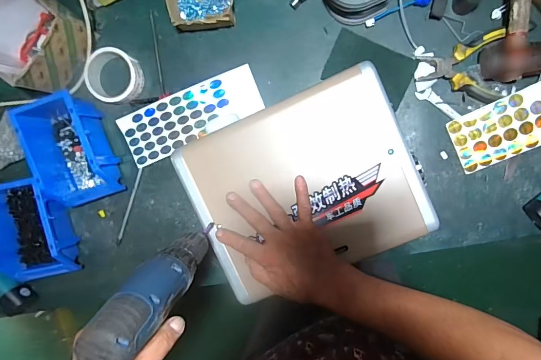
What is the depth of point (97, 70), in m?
0.61
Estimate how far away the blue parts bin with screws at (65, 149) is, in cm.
63.0
